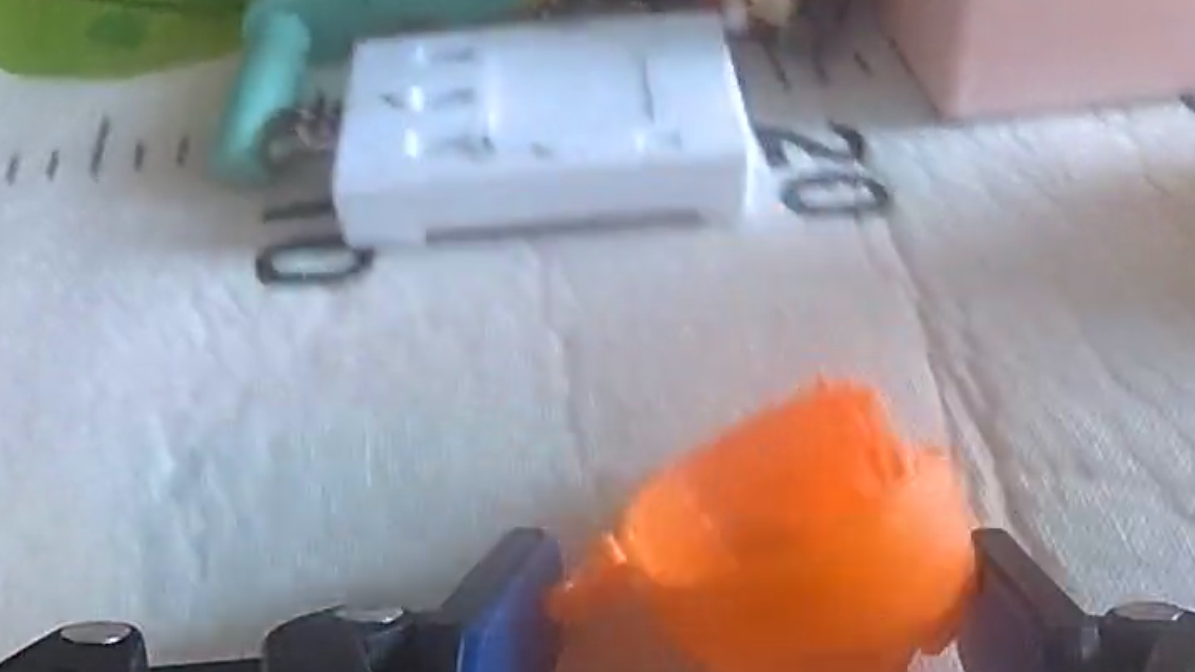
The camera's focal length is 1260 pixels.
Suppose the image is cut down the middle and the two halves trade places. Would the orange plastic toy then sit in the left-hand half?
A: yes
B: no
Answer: A
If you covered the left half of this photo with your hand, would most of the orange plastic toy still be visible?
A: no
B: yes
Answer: B
